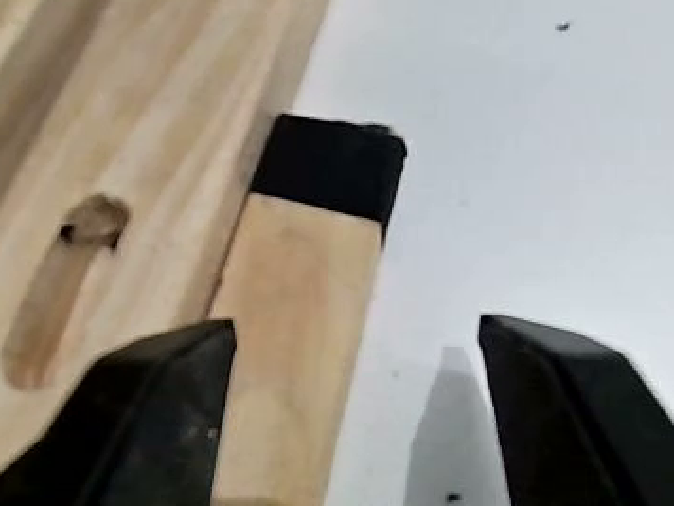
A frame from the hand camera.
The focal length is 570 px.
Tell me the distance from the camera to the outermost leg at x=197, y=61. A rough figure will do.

about 12 cm

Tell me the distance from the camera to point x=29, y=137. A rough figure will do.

about 12 cm

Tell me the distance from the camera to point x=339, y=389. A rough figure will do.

about 10 cm

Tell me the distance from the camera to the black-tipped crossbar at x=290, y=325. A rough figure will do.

about 10 cm

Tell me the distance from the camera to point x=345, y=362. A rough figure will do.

about 10 cm

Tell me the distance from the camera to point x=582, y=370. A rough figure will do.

about 7 cm

